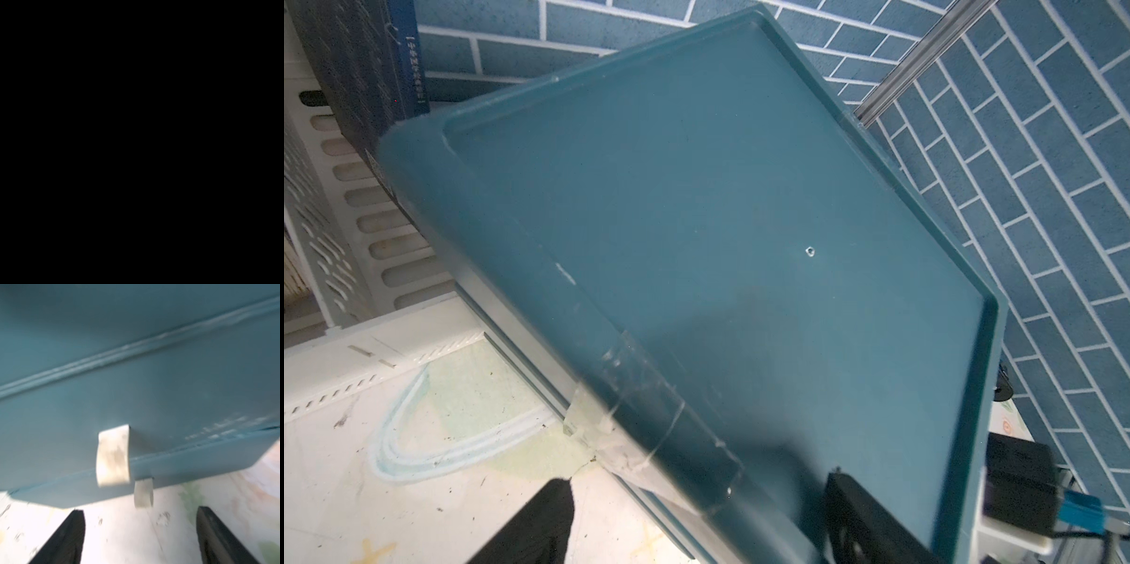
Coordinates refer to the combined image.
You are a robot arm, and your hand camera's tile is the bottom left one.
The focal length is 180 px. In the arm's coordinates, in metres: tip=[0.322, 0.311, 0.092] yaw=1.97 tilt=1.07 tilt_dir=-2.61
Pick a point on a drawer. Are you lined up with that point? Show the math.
Drawer: pixel (196, 471)
Going straight down, the gripper lands at: (157, 525)
Gap right in the image ~ 0.037 m
Gap up in the image ~ 0.033 m
Image right, in the arm's axes = (cos(yaw), sin(yaw)) = (cos(1.97), sin(1.97)) = (-0.389, 0.921)
Image up, in the arm's axes = (-sin(yaw), cos(yaw)) = (-0.921, -0.389)
Move = gap right * image right + gap up * image up = 0.037 * (-0.389, 0.921) + 0.033 * (-0.921, -0.389) = (-0.045, 0.021) m
Target = tip + move = (0.322, 0.311) + (-0.045, 0.021) = (0.277, 0.332) m
Distance to move = sqrt((-0.045)**2 + 0.021**2) = 0.050 m
Lined up (within 0.02 m)? 0.050 >= 0.02, so no
